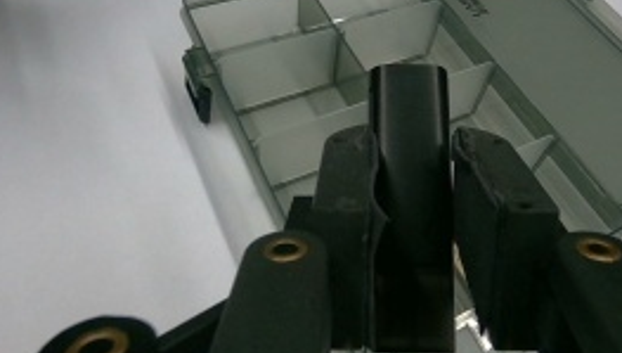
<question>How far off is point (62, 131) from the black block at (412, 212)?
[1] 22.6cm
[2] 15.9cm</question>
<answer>1</answer>
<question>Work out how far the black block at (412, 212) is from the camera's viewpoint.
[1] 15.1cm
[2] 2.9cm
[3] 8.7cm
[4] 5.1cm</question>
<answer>3</answer>
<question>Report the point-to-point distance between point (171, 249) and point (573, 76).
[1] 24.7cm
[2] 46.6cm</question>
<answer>1</answer>
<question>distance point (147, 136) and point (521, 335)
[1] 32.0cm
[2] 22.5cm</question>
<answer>2</answer>
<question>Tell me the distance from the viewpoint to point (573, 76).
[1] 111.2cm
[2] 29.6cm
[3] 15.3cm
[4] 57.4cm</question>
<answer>2</answer>
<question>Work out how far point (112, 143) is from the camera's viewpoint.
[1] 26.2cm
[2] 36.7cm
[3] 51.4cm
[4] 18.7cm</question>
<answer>1</answer>
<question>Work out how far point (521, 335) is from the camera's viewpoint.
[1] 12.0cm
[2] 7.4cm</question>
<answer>2</answer>
